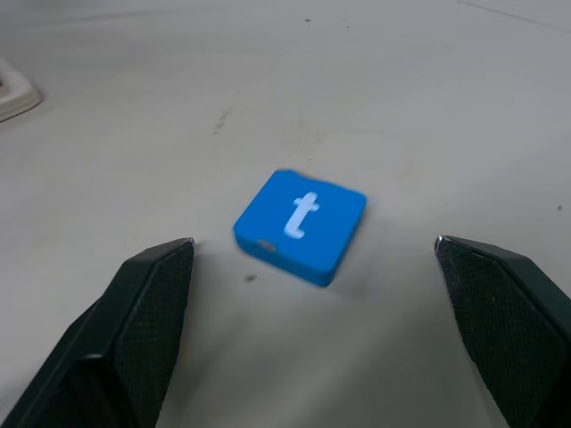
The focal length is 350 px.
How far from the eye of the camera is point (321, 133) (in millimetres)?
138

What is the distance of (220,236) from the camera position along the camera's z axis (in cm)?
10.7

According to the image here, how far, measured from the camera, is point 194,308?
9.2cm

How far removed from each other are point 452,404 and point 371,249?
0.140 ft

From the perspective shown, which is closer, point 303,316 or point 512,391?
point 512,391

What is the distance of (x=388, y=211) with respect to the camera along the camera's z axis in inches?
4.40

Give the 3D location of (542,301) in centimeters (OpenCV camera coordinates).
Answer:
(4.7, 1.6, 6.3)

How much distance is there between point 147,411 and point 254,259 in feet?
0.154

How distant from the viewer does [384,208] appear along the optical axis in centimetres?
11.3

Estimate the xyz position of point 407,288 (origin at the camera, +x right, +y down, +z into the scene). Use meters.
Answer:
(0.033, 0.020, 0.095)

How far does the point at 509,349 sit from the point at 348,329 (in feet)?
0.112

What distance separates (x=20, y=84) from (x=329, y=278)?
17.0 centimetres

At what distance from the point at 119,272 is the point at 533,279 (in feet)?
0.270

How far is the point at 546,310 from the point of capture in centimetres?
6.1

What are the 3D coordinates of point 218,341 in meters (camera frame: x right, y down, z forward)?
(-0.016, 0.031, 0.086)

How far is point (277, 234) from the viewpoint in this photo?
0.317 ft

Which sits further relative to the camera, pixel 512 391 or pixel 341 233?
pixel 341 233

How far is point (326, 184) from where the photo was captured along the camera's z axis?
4.07 inches

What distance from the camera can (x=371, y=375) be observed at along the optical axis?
0.264 ft

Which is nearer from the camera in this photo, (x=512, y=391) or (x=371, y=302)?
(x=512, y=391)

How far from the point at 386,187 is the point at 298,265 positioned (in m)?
0.046
